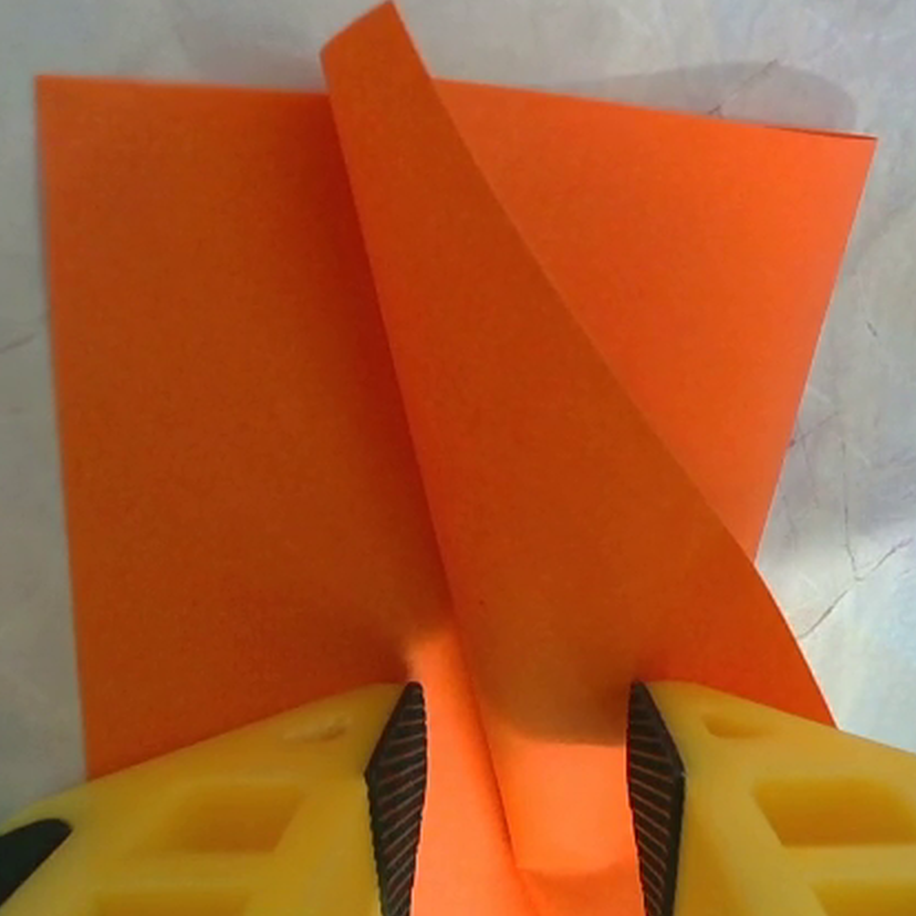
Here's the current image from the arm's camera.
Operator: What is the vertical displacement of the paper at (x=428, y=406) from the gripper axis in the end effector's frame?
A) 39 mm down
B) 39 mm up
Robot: B) 39 mm up
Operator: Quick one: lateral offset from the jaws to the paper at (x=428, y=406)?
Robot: 8 mm to the left
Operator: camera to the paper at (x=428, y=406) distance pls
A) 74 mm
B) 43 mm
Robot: A) 74 mm
